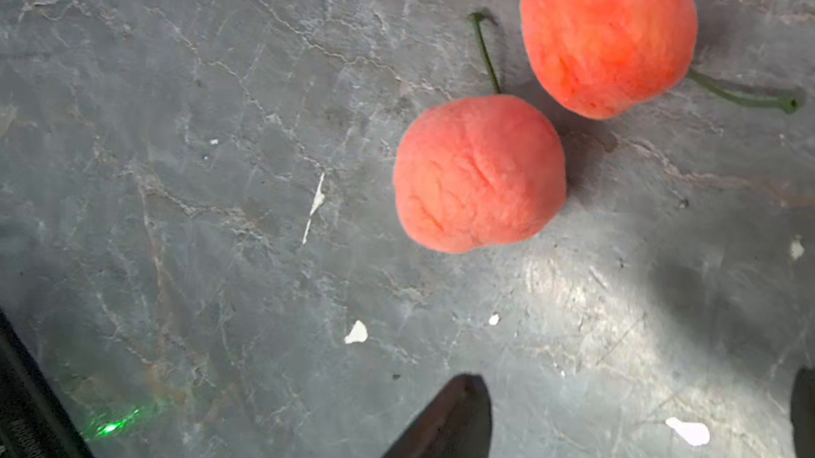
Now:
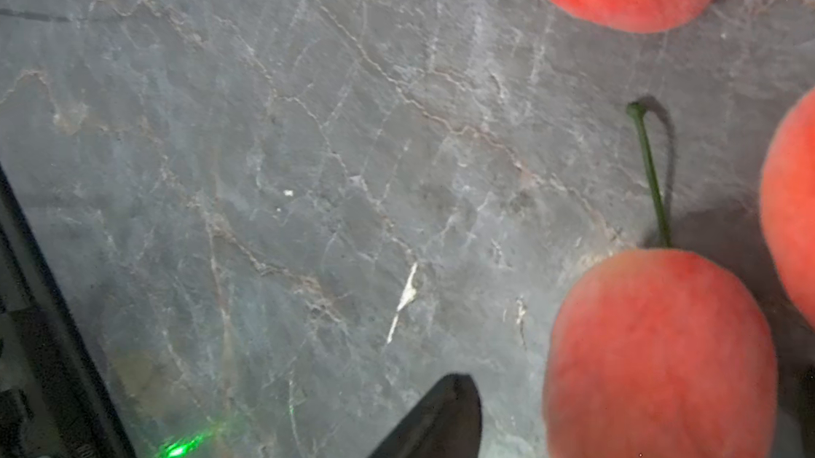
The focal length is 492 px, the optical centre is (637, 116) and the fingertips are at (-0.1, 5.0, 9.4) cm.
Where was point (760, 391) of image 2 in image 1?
[541, 161]
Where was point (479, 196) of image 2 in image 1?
[370, 108]
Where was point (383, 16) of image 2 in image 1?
out of view
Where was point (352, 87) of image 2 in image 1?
[266, 43]
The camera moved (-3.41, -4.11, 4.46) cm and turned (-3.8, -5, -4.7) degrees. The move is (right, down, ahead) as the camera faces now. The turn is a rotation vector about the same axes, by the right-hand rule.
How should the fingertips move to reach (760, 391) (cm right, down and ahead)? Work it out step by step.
In image 1: (541, 161)
Lens distortion: small
Corrected for the turn = (541, 161) rotated by (3.8, 5, 4.7) degrees = (583, 122)
Disparity in y = 122 − 391 = -269 px
Pixels from centre = 122 − 116 = 6 px
Depth = (focal length × move down − pixels from centre × move ahead) / disparity = (492 × (-4.11) − 6 × 4.46) / (-269) = (-2022.12 − 26.76) / (-269) = -2048.88 / (-269) = 7.6 cm
Right of the camera ≈ 1.9 cm
Down from the camera ≈ 4.0 cm
Offset = (right, down, depth) − fingertips = (1.9, 4.0, 7.6) − (-0.1, 5.0, 9.4) = (2.0, -1.0, -1.8) cm
Is that point where the fingertips would close? maybe
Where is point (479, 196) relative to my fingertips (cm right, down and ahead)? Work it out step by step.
In image 1: (370, 108)
Lens distortion: small
Corrected for the turn = (370, 108) rotated by (3.8, 5, 4.7) degrees = (425, 57)
Disparity in y = 57 − 196 = -139 px
Pixels from centre = 57 − 116 = -59 px
Depth = (focal length × move down − pixels from centre × move ahead) / disparity = (492 × (-4.11) − (-59) × 4.46) / (-139) = (-2022.12 − (-263.14)) / (-139) = -1758.98 / (-139) = 12.7 cm
Right of the camera ≈ -4.1 cm
Down from the camera ≈ 1.9 cm
Offset = (right, down, depth) − fingertips = (-4.1, 1.9, 12.7) − (-0.1, 5.0, 9.4) = (-4.0, -3.1, 3.3) cm
Is that point where the fingertips would close? no
